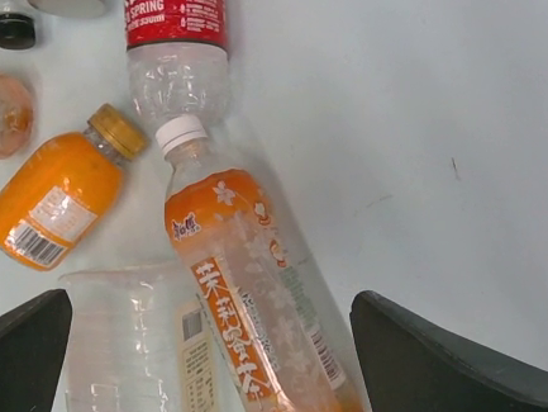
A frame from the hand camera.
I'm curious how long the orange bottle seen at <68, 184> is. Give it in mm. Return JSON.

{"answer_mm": 116}

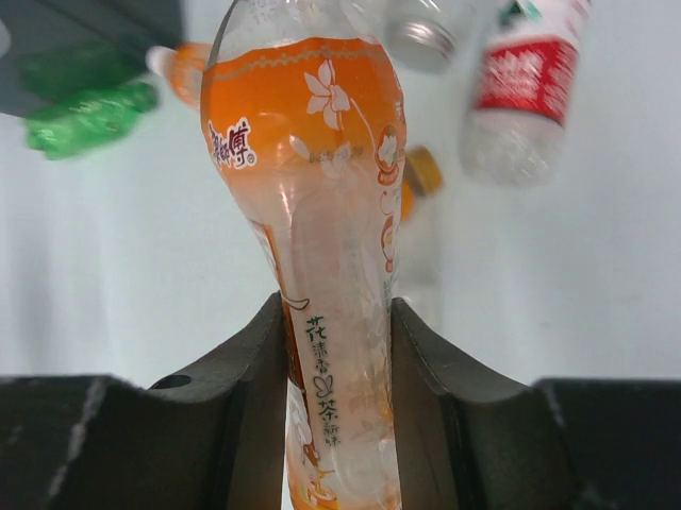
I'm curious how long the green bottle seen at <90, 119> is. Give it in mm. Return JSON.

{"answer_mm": 163}

